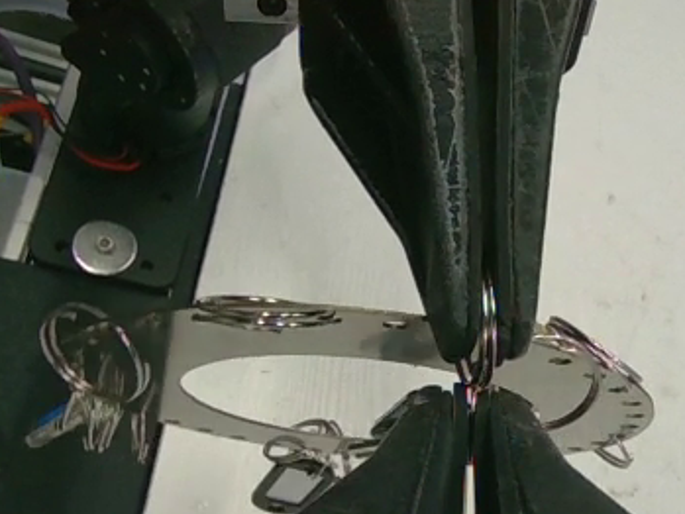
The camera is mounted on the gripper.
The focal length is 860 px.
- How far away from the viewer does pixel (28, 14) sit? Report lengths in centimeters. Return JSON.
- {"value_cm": 49.6}
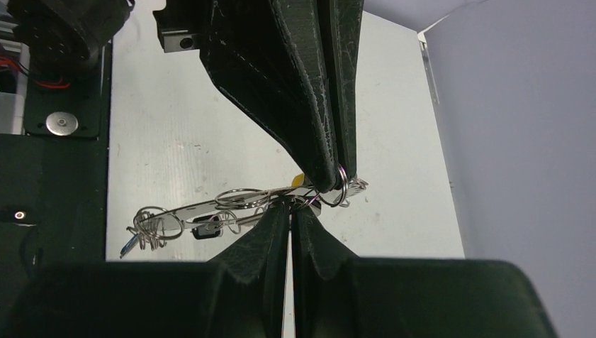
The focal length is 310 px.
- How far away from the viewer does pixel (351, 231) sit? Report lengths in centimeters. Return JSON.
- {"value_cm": 54.3}
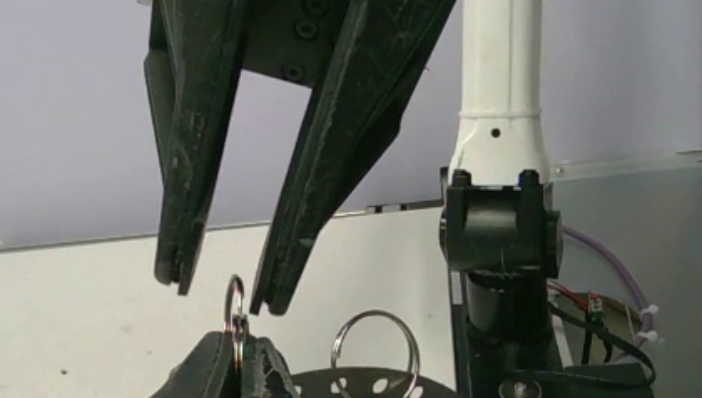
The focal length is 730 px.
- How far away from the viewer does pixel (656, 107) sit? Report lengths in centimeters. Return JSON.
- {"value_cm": 83.5}
